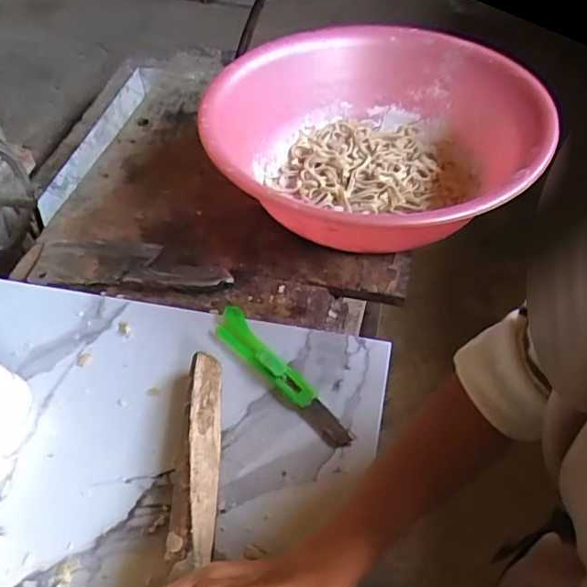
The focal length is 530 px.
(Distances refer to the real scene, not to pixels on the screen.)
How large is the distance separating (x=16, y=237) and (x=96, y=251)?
0.52 metres

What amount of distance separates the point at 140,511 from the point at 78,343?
19.8 centimetres

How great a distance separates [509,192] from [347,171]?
0.24m

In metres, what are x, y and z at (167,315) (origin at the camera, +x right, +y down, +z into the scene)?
(-0.136, 0.025, 0.572)

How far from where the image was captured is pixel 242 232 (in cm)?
67.9

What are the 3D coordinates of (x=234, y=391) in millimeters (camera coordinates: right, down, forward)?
(-57, 94, 505)

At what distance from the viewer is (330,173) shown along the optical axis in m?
0.71

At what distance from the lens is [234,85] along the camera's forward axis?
697 mm

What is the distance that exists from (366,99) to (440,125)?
0.391 ft

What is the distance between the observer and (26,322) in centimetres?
57.1

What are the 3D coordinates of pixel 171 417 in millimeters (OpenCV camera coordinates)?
(-115, 117, 496)

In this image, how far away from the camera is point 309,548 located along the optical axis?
0.37 m

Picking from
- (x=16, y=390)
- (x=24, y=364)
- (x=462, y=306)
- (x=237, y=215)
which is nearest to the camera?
(x=16, y=390)

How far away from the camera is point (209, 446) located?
455 millimetres

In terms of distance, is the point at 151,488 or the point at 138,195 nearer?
the point at 151,488

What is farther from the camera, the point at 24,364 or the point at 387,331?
the point at 387,331

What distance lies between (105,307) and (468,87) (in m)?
0.57

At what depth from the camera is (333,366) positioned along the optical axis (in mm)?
524

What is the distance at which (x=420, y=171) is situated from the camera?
0.71 meters

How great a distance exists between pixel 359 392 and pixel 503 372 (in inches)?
6.44

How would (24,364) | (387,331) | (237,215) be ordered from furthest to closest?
1. (387,331)
2. (237,215)
3. (24,364)

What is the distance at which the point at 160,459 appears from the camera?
1.536ft

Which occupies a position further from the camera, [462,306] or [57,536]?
[462,306]
